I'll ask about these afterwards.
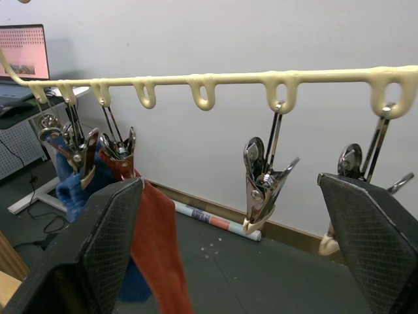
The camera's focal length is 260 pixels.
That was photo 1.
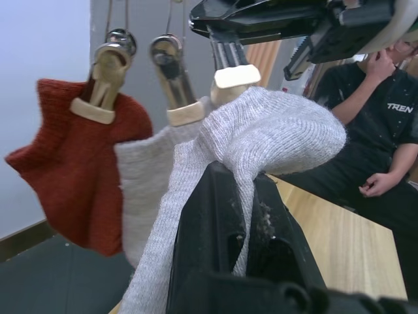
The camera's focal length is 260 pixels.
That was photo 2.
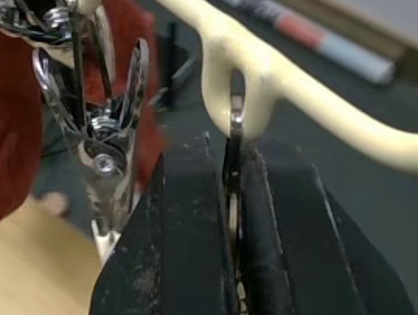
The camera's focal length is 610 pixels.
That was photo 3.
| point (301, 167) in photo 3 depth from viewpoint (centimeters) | 8.2 |
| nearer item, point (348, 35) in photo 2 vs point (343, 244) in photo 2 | point (348, 35) in photo 2 |
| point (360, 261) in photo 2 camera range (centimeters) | 40.0 |
